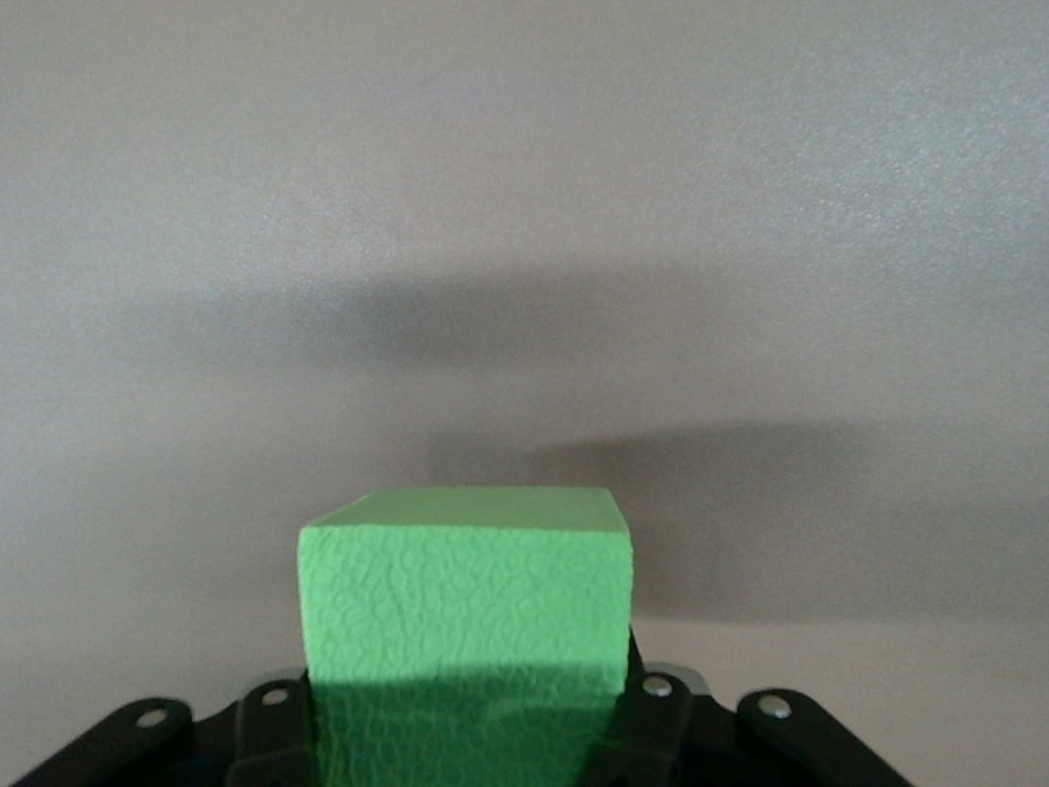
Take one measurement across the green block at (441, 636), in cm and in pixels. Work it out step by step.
Physical size ≈ 5.8 cm
Endpoints: (305, 636), (628, 636)
Size in the image = 628 − 305 = 323 px
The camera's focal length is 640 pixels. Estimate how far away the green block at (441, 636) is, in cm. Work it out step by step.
Depth = focal length × physical size / size in the image = 640 × 5.8 / 323 = 11.5 cm
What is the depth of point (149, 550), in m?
0.263
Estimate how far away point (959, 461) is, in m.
0.183
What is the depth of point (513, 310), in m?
0.205
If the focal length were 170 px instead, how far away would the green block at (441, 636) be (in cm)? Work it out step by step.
Depth = focal length × physical size / size in the image = 170 × 5.8 / 323 = 3.1 cm
